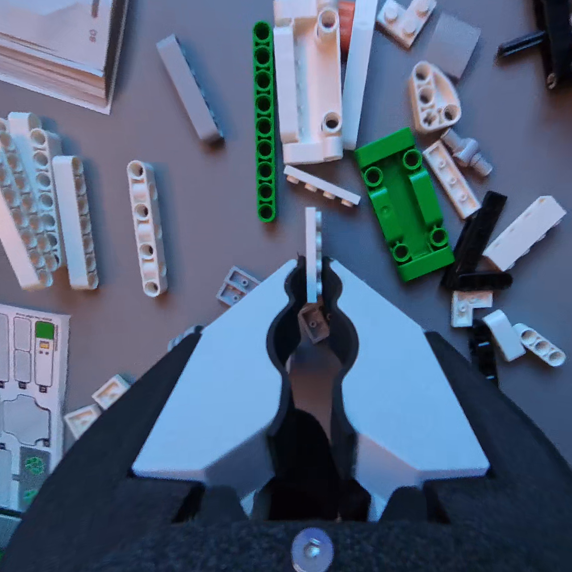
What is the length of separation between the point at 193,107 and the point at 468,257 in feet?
0.41

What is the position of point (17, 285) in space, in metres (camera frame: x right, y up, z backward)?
(-0.120, -0.001, -0.176)

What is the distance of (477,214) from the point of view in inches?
5.49

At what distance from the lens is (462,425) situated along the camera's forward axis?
6.8 cm

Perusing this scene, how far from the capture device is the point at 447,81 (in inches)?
5.15

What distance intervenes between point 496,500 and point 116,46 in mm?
190

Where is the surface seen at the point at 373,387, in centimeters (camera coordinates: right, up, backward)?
(2.0, -2.3, -7.8)

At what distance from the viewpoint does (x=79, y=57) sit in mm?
149

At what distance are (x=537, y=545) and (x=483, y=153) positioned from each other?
0.449ft

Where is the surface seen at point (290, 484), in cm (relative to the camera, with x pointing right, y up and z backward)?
(0.3, -9.8, -17.2)

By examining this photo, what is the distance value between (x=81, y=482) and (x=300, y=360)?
0.11 m

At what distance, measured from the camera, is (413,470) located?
0.198 ft

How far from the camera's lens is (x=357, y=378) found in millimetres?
80

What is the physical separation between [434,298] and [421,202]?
42mm

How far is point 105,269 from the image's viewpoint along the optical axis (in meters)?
0.17

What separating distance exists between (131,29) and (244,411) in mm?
155

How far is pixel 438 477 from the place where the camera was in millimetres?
59

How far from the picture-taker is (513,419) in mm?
68
